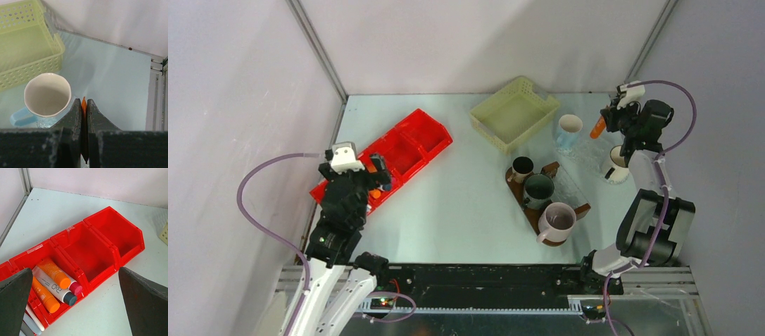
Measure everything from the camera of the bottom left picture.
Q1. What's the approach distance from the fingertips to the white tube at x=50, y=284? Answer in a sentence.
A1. Measured along the approach axis, the fingertips are short of the white tube at x=50, y=284 by 9.5 centimeters.

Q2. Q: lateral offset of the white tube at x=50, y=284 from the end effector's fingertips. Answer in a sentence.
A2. To line the gripper up with the white tube at x=50, y=284, it needs to move 6.2 centimeters to the left.

